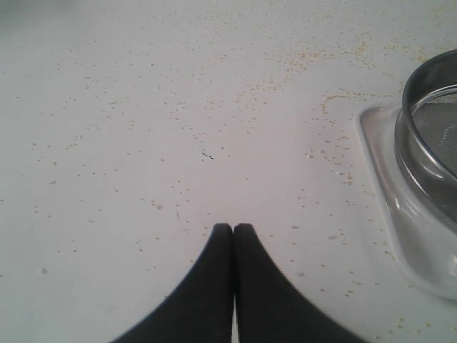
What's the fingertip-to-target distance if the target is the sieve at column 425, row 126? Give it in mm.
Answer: About 284 millimeters.
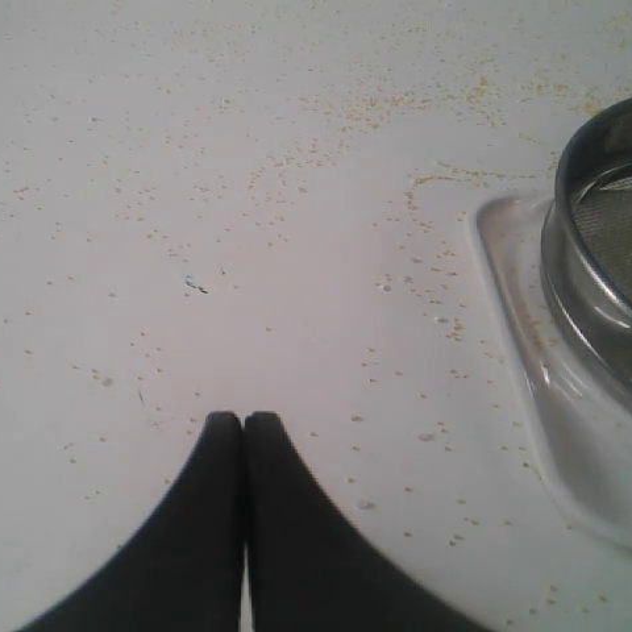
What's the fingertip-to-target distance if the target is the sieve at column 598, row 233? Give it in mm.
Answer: About 284 millimeters.
